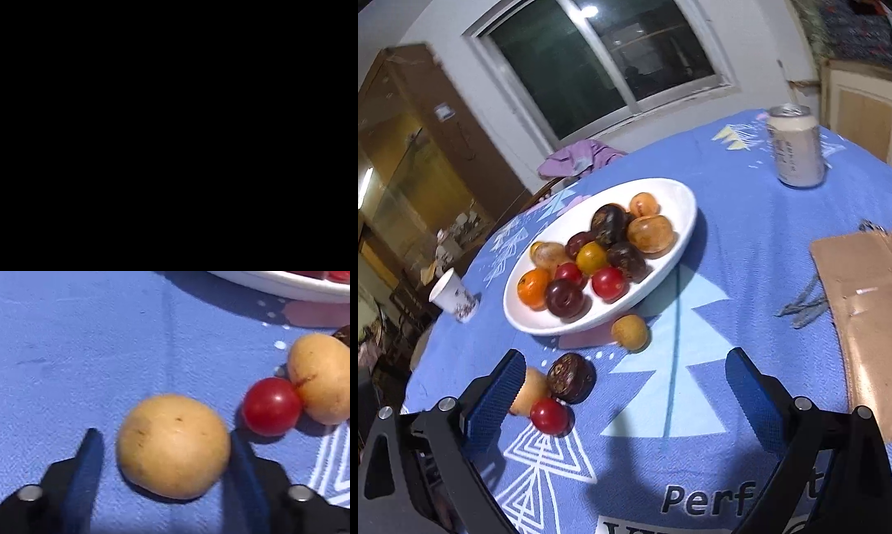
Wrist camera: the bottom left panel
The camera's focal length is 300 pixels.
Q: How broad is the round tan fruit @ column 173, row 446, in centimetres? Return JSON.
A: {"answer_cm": 4.2}
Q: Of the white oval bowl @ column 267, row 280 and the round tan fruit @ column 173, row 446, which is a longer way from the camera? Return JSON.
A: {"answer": "white oval bowl"}
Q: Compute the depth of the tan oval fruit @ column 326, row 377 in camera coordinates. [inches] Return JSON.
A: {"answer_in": 4.5}
